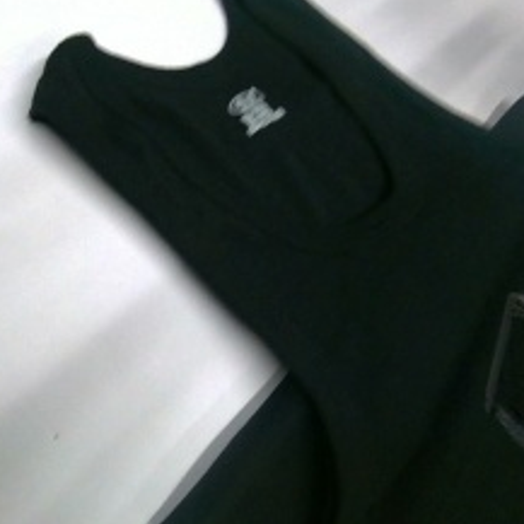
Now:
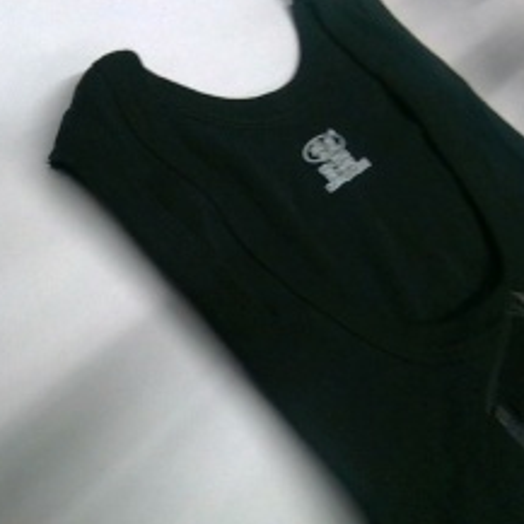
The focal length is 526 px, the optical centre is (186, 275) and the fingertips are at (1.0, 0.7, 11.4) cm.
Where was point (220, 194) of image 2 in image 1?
[161, 137]
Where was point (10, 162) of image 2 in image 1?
[1, 119]
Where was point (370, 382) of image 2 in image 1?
[281, 268]
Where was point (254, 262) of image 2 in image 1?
[189, 185]
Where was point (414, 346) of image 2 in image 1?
[317, 243]
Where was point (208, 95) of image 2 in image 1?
[151, 66]
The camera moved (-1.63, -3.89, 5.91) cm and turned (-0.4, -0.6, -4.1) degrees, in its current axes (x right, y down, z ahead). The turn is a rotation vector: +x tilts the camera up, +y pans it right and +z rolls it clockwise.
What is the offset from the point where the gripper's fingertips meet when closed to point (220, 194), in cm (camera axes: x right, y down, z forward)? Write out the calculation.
Match in image 1: (161, 137)
Lens distortion: small
Without the rotation = (161, 137) rotated by (0.4, 0.6, 4.1) degrees = (177, 132)
Disparity in y = 132 − 194 = -62 px
Pixels from centre = 132 − 275 = -143 px
Depth = (focal length × move down − pixels from centre × move ahead) / disparity = (526 × (-3.89) − (-143) × 5.91) / (-62) = (-2046.14 − (-845.13)) / (-62) = -1201.01 / (-62) = 19.4 cm
Right of the camera = (x − centre x) × depth / focal length = (220 − 186) × 19.4 / 526 = 1.3 cm
Down from the camera = (y − centre y) × depth / focal length = (194 − 275) × 19.4 / 526 = -3.0 cm
From the fingertips = (right, down, depth) − fingertips = (1.3, -3.0, 19.4) − (1.0, 0.7, 11.4) = (0.3, -3.7, 8.0) cm
Would closing now pinch that exact spot? no
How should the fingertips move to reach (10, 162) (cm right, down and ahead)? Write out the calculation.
Match in image 1: (1, 119)
Lens distortion: small
Without the rotation = (1, 119) rotated by (0.4, 0.6, 4.1) degrees = (18, 103)
Disparity in y = 103 − 162 = -59 px
Pixels from centre = 103 − 275 = -172 px
Depth = (focal length × move down − pixels from centre × move ahead) / disparity = (526 × (-3.89) − (-172) × 5.91) / (-59) = (-2046.14 − (-1016.52)) / (-59) = -1029.62 / (-59) = 17.5 cm
Right of the camera = (x − centre x) × depth / focal length = (10 − 186) × 17.5 / 526 = -5.9 cm
Down from the camera = (y − centre y) × depth / focal length = (162 − 275) × 17.5 / 526 = -3.8 cm
From the fingertips = (right, down, depth) − fingertips = (-5.9, -3.8, 17.5) − (1.0, 0.7, 11.4) = (-6.9, -4.5, 6.1) cm
Would closing now pinch that exact spot? no
